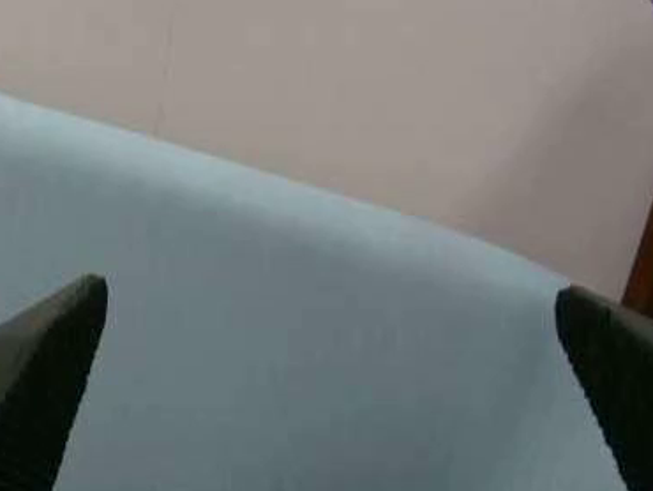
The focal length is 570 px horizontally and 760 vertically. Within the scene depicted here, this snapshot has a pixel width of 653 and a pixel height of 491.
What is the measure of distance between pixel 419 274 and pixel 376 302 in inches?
1.32

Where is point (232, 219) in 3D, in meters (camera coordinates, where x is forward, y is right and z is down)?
(0.371, -0.062, -0.012)

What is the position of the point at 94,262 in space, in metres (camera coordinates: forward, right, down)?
(0.355, -0.149, 0.008)

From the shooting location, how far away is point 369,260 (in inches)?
15.45

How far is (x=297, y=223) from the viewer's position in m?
0.381

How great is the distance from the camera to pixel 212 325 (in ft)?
1.219

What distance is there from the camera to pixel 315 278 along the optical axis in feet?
1.258

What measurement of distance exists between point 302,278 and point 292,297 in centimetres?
1.2

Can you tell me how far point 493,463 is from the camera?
1.394ft

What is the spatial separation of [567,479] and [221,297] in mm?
279

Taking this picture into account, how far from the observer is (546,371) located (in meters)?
0.425

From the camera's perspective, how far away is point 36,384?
0.291ft

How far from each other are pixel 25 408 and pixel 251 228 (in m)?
0.290

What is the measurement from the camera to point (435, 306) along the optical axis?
15.90 inches

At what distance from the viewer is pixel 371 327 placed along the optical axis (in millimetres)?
394

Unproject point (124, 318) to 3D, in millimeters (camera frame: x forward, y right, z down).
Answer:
(362, -133, 36)

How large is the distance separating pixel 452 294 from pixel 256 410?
15.0cm
